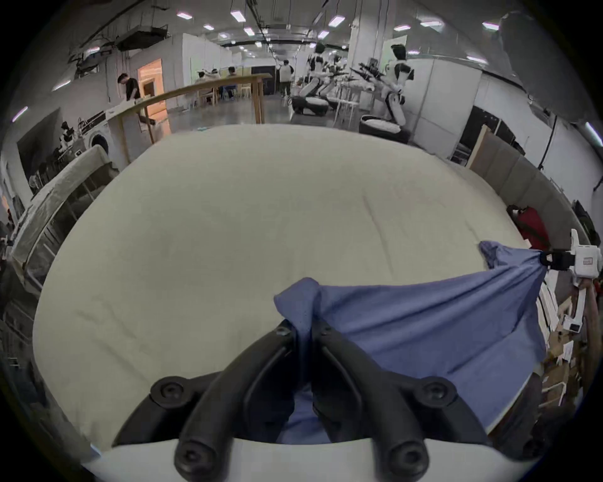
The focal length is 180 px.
For this photo, is point 238,114 or point 259,131 closer to the camera? -> Point 259,131
From the camera, how far is point 235,254? -> About 249mm
distance camera point 391,164 -> About 538mm
For my depth test, please say which of point 362,125 and point 272,119 is the farther object. -> Point 272,119
How far does point 349,157 lie from the point of view of this shot? -> About 518mm
how far is it point 259,131 to point 391,164 -> About 547mm
